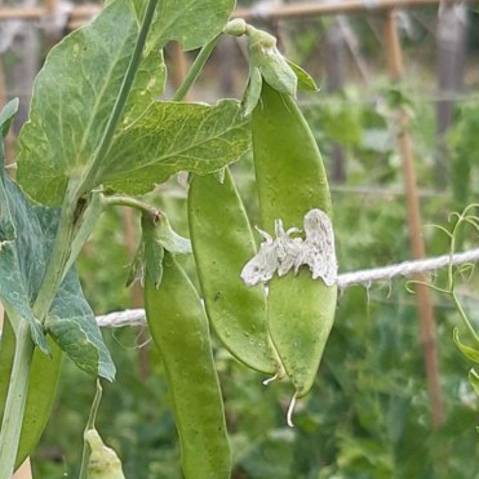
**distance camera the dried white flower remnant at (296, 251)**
roughly 44.6 centimeters

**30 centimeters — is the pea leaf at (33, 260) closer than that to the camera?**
no

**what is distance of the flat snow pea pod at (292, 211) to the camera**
roughly 44.9 centimeters

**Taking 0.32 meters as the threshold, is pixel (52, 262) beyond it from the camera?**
yes

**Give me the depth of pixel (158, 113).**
roughly 43.4 centimeters

